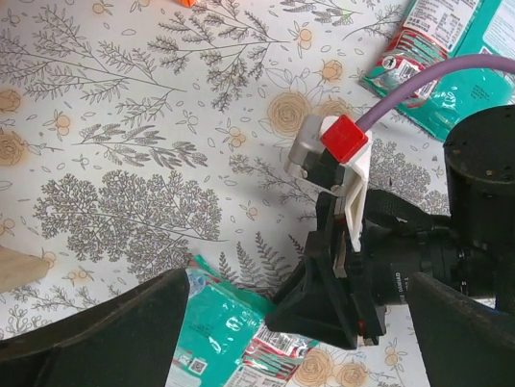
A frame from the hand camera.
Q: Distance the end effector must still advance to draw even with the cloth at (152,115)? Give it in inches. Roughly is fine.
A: 8 in
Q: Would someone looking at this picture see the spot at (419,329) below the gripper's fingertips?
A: Yes
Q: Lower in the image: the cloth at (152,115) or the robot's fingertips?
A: The robot's fingertips
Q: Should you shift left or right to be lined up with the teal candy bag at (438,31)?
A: Right
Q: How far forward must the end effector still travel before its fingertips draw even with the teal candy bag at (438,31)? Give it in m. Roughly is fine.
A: 0.26 m
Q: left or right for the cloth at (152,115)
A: Left
